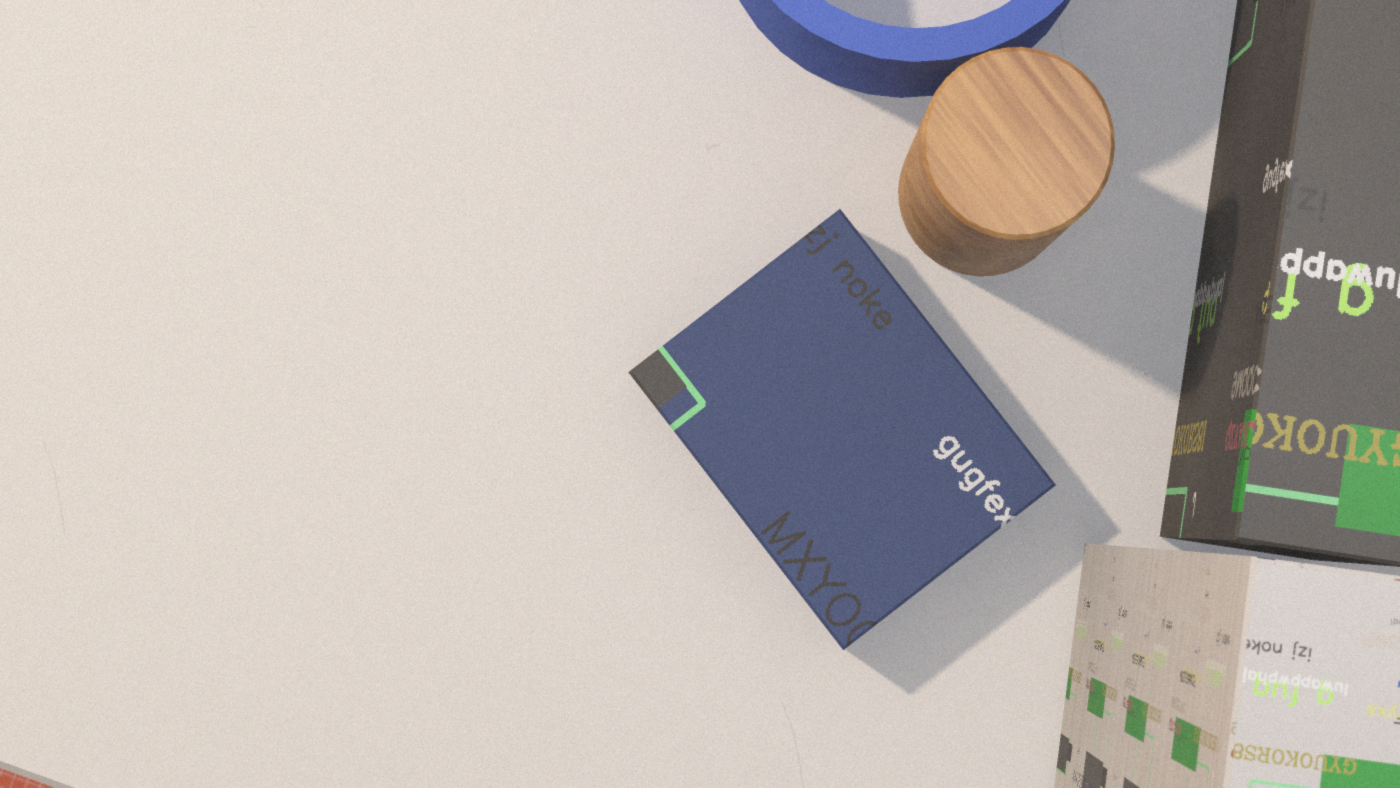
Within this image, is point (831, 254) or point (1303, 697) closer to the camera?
point (1303, 697)

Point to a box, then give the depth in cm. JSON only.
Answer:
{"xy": [842, 429], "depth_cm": 57.8}

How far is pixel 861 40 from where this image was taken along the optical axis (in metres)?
0.56

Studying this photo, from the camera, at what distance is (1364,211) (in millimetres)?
507

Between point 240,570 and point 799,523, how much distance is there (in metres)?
0.14

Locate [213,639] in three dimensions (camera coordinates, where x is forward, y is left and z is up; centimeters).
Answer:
(60.0, 11.7, -5.9)

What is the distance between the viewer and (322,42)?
60.6cm

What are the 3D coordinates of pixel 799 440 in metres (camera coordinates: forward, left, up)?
(0.578, -0.023, -0.011)

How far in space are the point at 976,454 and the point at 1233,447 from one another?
7.4 centimetres

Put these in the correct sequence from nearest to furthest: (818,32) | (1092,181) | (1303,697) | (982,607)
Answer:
(1303,697) < (1092,181) < (818,32) < (982,607)

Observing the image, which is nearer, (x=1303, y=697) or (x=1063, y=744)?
(x=1303, y=697)

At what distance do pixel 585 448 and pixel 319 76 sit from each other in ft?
0.36

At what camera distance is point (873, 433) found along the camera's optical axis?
578 millimetres

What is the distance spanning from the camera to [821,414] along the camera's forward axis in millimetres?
578

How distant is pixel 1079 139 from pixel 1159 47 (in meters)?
0.09

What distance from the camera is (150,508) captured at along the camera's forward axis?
0.60 m

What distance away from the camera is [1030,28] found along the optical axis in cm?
55.7

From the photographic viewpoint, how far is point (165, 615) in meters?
0.60
